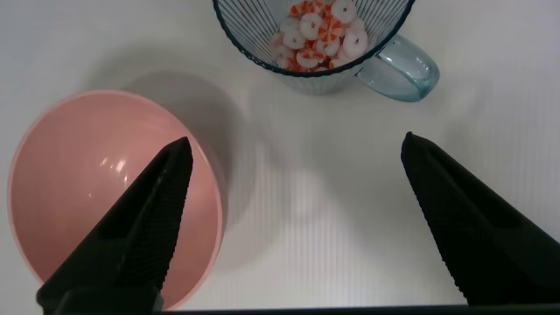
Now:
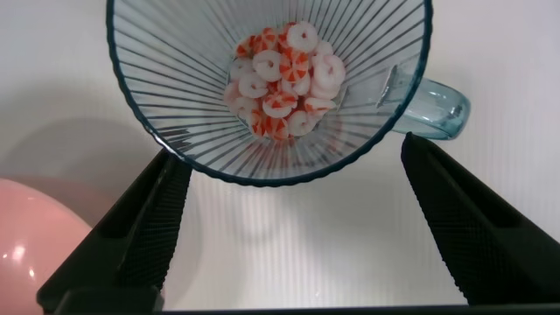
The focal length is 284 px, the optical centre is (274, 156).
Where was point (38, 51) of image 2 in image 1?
[141, 23]
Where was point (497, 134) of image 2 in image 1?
[525, 91]
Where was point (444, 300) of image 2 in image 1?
hidden
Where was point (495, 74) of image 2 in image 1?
[525, 37]
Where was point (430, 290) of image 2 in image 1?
hidden
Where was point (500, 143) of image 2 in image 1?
[527, 99]
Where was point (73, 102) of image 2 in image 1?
[164, 62]
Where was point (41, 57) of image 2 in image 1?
[143, 27]
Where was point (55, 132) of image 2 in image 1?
[149, 86]
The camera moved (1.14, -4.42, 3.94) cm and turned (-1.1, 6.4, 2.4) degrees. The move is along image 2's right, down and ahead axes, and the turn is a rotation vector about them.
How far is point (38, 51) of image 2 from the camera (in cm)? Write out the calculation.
Match in image 1: (141, 23)
Lens distortion: small
Without the rotation = (141, 23) rotated by (1.1, -6.4, -2.4) degrees = (92, 14)
Parallax in x = 92 - 38 = 54 px
Pixels from centre = 92 - 274 = -182 px
Depth = (focal length * move right - pixels from centre * move ahead) / parallax = (284 * 1.14 - (-182) * 3.94) / 54 = (323.76 - (-717.08)) / 54 = 1040.84 / 54 = 19.3 cm
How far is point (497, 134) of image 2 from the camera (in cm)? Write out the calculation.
Match in image 1: (525, 91)
Lens distortion: small
Without the rotation = (525, 91) rotated by (1.1, -6.4, -2.4) degrees = (472, 82)
Parallax in y = 82 - 134 = -52 px
Pixels from centre = 82 - 156 = -74 px
Depth = (focal length * move down - pixels from centre * move ahead) / parallax = (284 * (-4.42) - (-74) * 3.94) / (-52) = (-1255.28 - (-291.56)) / (-52) = -963.72 / (-52) = 18.5 cm
